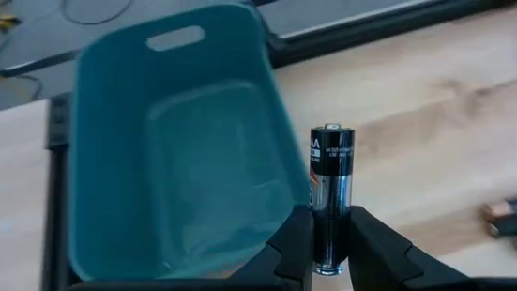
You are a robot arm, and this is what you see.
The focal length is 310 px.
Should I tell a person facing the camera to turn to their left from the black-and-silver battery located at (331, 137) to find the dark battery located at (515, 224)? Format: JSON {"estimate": "yes"}
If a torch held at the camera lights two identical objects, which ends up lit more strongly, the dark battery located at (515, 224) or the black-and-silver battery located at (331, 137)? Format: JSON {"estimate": "the black-and-silver battery"}
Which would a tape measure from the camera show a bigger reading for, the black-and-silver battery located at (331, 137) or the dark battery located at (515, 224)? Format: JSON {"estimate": "the dark battery"}
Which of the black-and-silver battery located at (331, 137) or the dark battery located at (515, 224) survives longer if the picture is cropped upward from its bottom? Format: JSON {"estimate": "the black-and-silver battery"}
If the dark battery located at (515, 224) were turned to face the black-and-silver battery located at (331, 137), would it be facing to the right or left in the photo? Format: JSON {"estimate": "left"}
